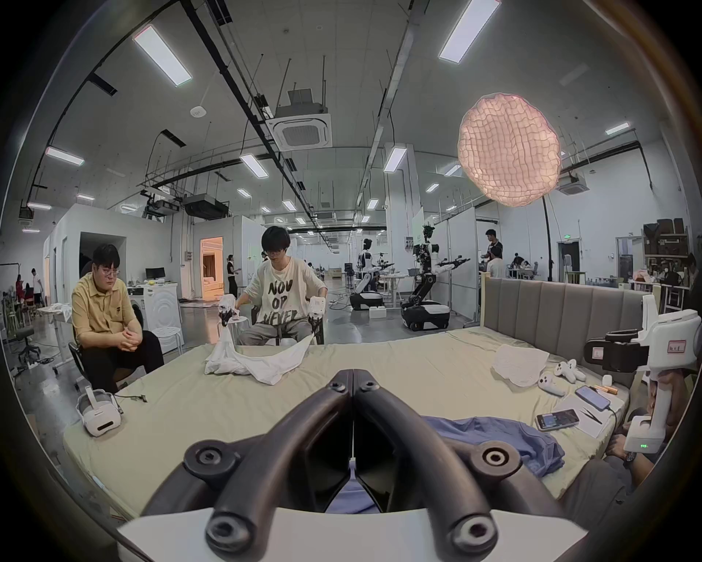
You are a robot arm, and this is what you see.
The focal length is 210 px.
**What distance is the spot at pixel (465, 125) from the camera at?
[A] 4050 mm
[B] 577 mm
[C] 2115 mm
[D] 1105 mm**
D

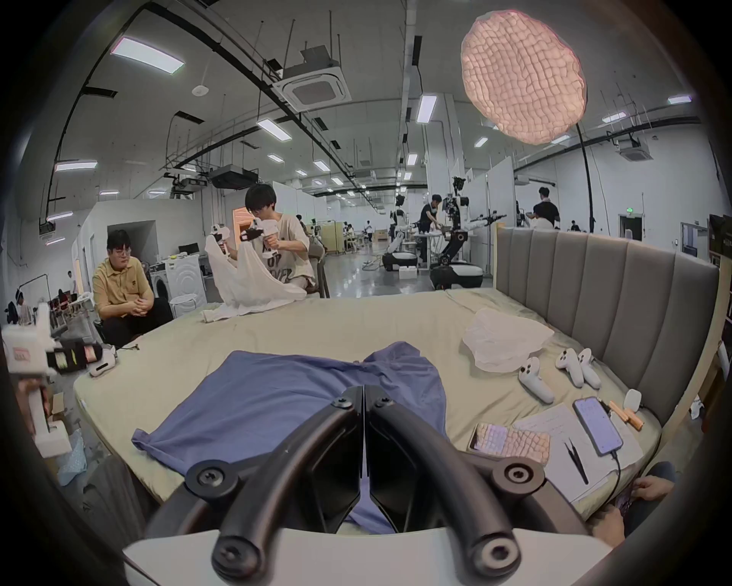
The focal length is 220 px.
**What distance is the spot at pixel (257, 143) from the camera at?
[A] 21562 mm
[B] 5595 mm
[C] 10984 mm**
B

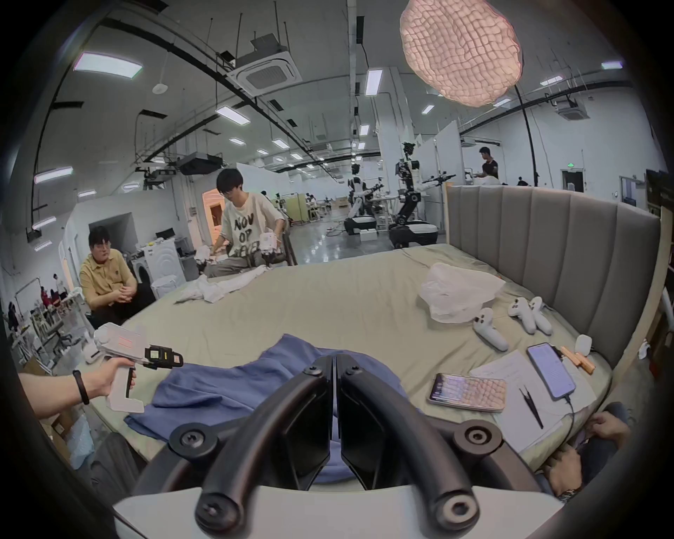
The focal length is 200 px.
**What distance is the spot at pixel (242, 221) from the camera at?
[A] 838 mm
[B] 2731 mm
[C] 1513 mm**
C

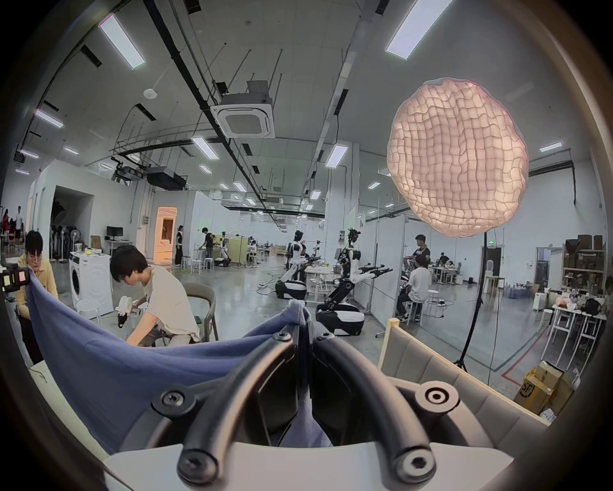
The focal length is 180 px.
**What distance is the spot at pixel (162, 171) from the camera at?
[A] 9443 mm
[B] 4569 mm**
B

